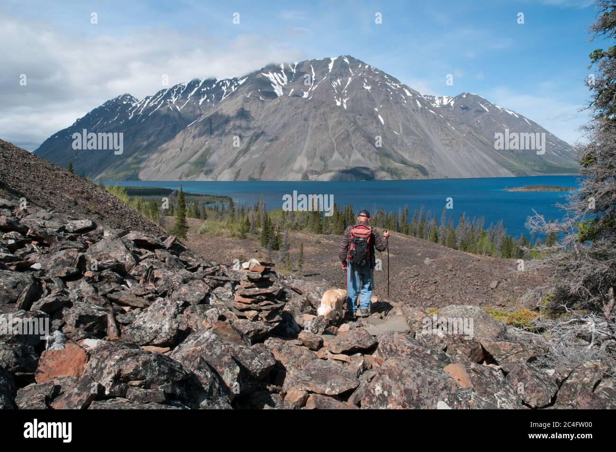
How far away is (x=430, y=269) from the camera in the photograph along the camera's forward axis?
85.5 feet

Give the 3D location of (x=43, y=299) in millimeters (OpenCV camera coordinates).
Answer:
(-4369, 1205, 6293)

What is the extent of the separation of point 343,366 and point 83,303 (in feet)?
15.0

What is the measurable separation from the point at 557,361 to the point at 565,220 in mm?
7229

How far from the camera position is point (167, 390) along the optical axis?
175 inches

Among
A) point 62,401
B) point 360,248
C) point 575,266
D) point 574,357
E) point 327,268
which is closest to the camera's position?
point 62,401

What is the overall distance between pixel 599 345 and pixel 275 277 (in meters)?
9.23

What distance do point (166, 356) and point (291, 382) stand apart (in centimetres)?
201

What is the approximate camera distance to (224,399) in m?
5.00

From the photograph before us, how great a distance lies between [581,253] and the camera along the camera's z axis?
39.1ft

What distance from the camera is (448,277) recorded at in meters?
23.7

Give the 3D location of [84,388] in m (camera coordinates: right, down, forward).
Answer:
(-2.52, 1.83, 4.30)

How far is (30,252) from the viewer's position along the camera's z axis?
8.54 meters

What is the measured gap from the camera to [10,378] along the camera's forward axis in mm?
4508

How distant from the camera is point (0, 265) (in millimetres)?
7273

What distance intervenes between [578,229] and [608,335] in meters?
5.16

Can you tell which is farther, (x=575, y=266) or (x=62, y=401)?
(x=575, y=266)

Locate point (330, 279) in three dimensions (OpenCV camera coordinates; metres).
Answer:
(1.69, 4.07, 29.23)

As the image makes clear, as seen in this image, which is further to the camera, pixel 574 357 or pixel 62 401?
pixel 574 357

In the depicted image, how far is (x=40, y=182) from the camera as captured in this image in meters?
16.0

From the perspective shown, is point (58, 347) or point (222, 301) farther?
point (222, 301)

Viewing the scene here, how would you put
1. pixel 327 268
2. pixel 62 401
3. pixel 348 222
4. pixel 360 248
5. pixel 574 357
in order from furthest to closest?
pixel 348 222 → pixel 327 268 → pixel 360 248 → pixel 574 357 → pixel 62 401

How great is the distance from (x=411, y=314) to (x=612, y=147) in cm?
772
